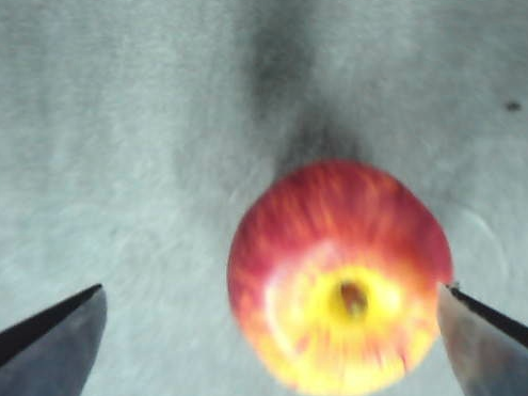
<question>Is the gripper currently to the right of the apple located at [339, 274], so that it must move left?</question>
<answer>No.</answer>
